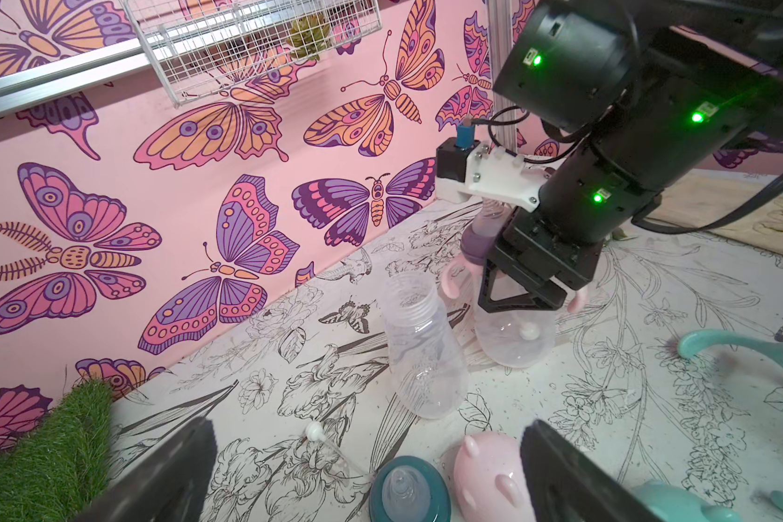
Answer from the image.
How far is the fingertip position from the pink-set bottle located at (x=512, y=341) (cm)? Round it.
28
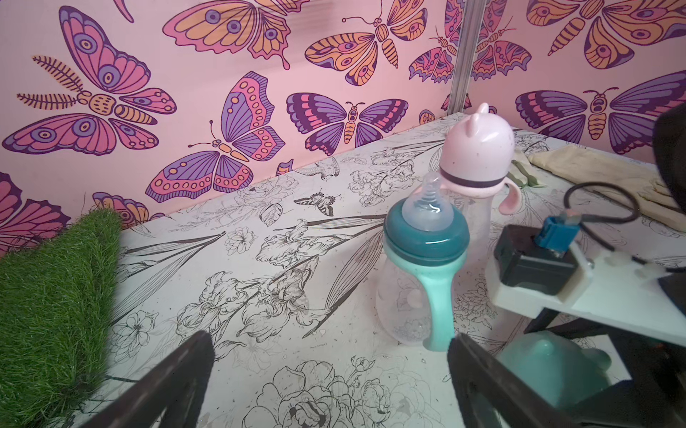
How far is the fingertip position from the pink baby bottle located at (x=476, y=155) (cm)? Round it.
23
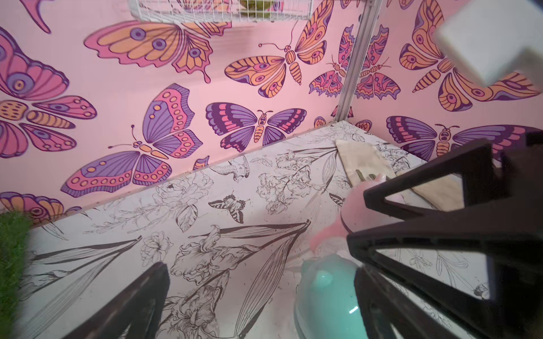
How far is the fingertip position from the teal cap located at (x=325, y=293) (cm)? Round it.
8
